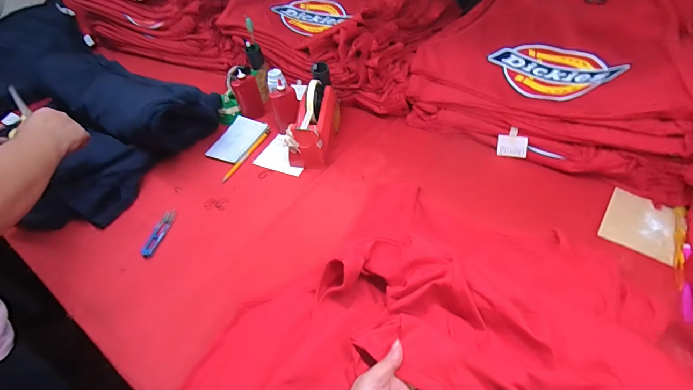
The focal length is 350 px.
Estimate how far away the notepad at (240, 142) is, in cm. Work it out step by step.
Edges: (205, 154), (268, 125)
Actual size ≈ 15.6 cm
Size in pixels = √((268 − 205)² + (154 − 125)²) = 69 px
Depth = focal length × actual size / size in pixels = 350 × 15.6 / 69 = 79.1 cm
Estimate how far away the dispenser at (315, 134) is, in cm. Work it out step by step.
Edges: (326, 85), (300, 167)
Actual size ≈ 18.1 cm
Size in pixels = √((326 − 300)² + (167 − 85)²) = 86 px
Depth = focal length × actual size / size in pixels = 350 × 18.1 / 86 = 73.7 cm
